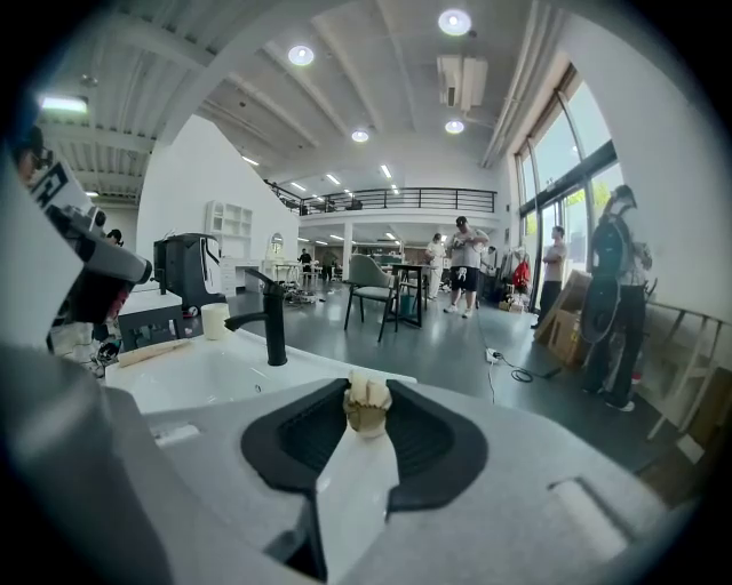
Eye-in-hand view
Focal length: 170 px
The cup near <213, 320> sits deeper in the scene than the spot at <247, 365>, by 0.06 m.
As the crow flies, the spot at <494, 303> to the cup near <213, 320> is 5.14 m.
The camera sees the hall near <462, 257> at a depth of 2.52 m.
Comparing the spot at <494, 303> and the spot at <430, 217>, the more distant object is the spot at <430, 217>.
